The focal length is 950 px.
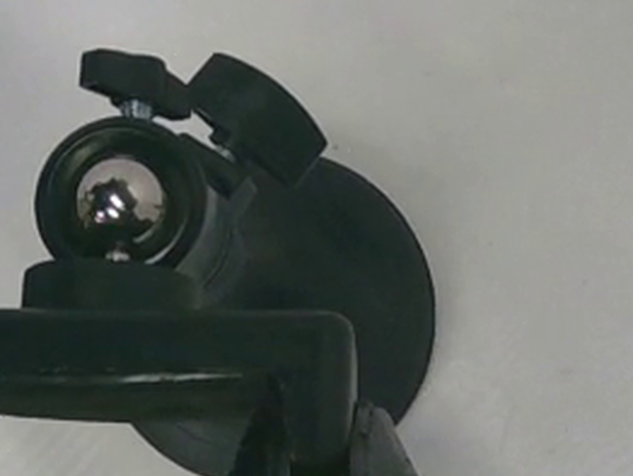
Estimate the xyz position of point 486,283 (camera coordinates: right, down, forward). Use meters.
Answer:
(0.056, 0.015, 0.310)

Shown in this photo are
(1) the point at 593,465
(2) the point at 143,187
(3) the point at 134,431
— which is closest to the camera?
(2) the point at 143,187

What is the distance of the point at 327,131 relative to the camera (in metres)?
0.333

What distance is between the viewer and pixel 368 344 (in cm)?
29.2

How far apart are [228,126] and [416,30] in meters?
0.194

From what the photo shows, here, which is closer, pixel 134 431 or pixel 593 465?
pixel 593 465

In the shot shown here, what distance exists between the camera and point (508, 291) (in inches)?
12.12

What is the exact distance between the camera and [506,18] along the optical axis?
0.331m

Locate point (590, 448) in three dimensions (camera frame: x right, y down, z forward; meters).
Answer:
(0.086, 0.066, 0.291)

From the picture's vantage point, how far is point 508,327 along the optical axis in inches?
12.01

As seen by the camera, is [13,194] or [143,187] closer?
[143,187]

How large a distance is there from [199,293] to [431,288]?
0.577 feet

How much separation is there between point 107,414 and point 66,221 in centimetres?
2.9

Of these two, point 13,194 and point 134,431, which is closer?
point 134,431

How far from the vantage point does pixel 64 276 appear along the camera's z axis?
130 mm

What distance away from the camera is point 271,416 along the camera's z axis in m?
0.124

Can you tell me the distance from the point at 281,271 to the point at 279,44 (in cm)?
9.6

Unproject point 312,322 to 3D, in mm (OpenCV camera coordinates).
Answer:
(0, 11, 123)

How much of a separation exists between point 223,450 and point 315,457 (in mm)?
187

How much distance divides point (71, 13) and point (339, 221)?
142 mm

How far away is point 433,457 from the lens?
29.9 centimetres

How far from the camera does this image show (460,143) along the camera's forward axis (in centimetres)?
32.3

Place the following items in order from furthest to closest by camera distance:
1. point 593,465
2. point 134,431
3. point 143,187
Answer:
point 134,431
point 593,465
point 143,187
